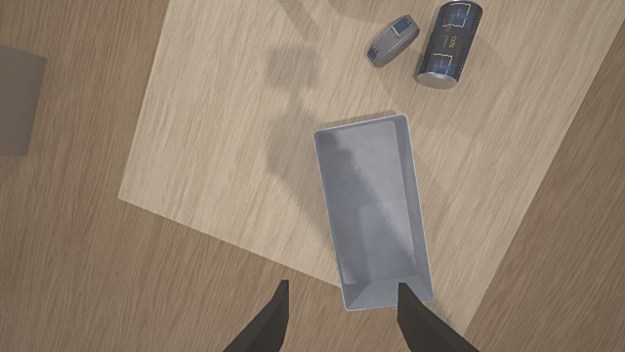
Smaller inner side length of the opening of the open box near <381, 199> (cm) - 15 cm
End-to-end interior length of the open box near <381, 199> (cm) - 31 cm
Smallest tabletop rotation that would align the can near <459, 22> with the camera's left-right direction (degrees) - 73°
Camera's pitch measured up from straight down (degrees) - 8°
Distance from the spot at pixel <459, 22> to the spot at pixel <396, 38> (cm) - 10 cm
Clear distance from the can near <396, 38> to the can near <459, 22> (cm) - 2 cm
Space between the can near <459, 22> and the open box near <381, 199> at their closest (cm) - 8 cm
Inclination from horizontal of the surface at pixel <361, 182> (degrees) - 0°
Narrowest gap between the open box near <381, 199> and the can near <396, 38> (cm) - 9 cm
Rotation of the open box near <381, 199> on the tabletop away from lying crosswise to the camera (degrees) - 79°
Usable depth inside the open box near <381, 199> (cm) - 8 cm
